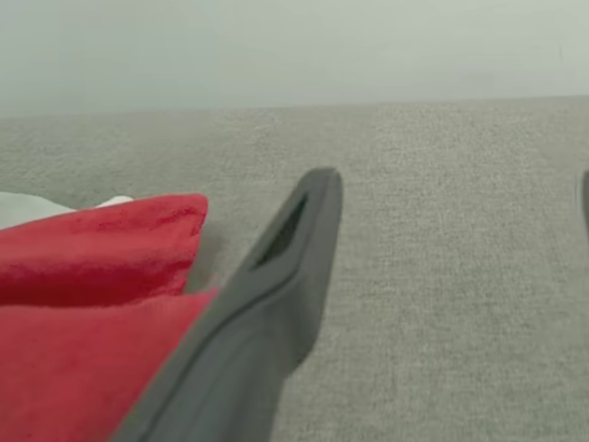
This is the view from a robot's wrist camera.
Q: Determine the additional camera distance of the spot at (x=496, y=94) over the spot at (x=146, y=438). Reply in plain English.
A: 48.5 cm more distance.
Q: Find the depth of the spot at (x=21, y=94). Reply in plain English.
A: 64.5 cm, roughly.
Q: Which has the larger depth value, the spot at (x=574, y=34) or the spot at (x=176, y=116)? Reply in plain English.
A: The more distant is the spot at (x=574, y=34).
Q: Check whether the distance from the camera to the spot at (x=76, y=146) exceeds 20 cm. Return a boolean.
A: True
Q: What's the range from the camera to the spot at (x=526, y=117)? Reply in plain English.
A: Maybe 35.0 cm.
